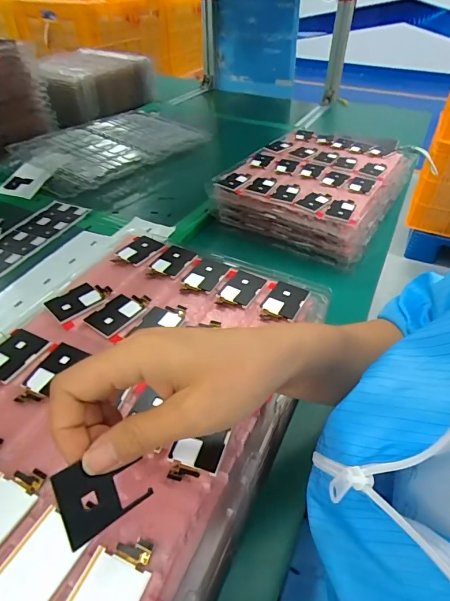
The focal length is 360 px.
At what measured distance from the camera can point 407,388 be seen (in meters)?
0.180

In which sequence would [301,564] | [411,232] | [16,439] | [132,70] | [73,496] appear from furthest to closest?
[411,232] → [132,70] → [301,564] → [16,439] → [73,496]

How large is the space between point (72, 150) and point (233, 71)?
0.727 m

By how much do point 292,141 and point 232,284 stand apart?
448 millimetres

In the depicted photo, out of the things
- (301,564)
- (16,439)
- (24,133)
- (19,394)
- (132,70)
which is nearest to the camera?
(16,439)

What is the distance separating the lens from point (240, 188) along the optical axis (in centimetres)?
56.2

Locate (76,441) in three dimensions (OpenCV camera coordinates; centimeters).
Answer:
(-7.1, 6.7, 17.5)

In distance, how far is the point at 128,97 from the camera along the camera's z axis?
3.446ft

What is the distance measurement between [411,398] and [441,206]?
1.549 metres

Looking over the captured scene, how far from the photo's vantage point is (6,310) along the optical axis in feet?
1.444

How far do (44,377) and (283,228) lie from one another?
15.59 inches

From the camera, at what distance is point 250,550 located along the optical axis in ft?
0.990

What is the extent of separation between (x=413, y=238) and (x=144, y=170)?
1305mm

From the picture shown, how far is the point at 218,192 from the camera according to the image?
0.578 metres

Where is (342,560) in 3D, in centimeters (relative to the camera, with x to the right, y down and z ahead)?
(6.4, 14.2, 19.5)

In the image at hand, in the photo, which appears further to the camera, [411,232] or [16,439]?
[411,232]

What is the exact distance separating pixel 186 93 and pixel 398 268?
121.4cm

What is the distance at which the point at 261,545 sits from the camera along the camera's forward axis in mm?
305

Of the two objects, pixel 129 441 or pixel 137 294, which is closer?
pixel 129 441

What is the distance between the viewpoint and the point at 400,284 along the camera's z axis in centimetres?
168.7

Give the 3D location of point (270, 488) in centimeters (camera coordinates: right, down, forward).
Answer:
(4.1, 16.8, 32.2)

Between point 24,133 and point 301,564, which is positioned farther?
point 24,133

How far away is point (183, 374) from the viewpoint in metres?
0.177
